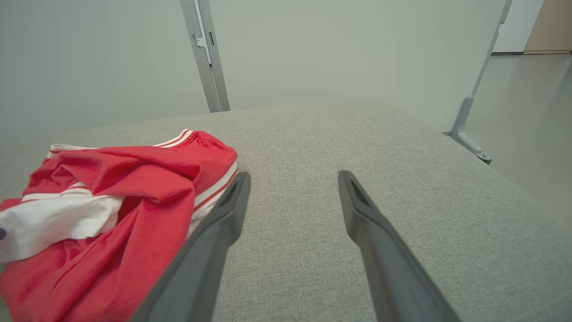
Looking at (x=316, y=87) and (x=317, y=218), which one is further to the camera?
(x=316, y=87)

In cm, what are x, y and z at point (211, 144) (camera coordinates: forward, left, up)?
(25.7, 8.6, 1.8)

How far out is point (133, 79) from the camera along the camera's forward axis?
654mm

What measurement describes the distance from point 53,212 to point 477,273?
37.2 cm

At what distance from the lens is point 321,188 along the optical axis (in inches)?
10.31

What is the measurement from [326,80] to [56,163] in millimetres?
705

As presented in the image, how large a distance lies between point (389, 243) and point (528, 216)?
0.282 m

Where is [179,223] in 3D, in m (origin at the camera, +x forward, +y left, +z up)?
(0.176, 0.084, -0.051)

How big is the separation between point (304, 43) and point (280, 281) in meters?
0.674

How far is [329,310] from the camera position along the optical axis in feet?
0.553

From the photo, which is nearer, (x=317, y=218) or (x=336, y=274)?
(x=336, y=274)

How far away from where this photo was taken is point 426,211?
236mm

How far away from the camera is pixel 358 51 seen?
70.7 cm

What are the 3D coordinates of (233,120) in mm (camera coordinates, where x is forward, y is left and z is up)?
(422, 97, 76)

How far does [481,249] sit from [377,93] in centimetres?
70.2

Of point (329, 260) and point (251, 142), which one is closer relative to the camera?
point (329, 260)

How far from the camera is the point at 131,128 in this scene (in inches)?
16.41

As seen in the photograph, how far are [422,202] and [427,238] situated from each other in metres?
0.047

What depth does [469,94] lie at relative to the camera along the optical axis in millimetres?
866

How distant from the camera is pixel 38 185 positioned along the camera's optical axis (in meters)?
0.239

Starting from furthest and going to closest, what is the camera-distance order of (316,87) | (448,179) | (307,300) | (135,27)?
1. (316,87)
2. (135,27)
3. (448,179)
4. (307,300)

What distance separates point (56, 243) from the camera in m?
0.194

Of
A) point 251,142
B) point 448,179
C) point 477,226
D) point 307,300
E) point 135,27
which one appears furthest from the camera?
point 135,27
